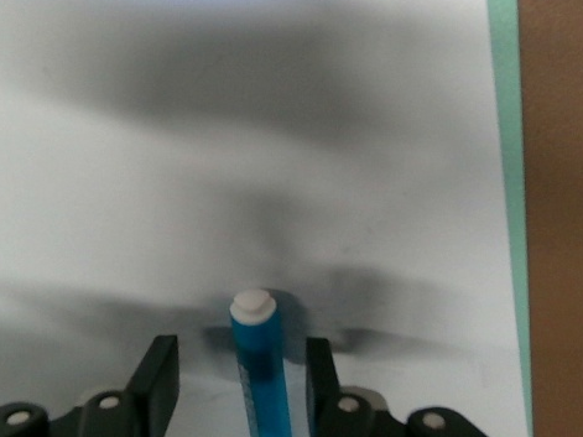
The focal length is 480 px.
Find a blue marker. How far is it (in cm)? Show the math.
Location: (264, 375)
Endpoints: (243, 392), (287, 385)
Apparent size = √((287 − 243)² + (392 − 385)²) = 45 px
Actual size ≈ 1.5 cm
Distance from the camera = focal length × actual size ÷ apparent size = 480 × 1.5 ÷ 45 = 16.0 cm
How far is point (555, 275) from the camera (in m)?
0.162
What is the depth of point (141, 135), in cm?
14.5
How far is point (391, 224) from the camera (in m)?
0.155
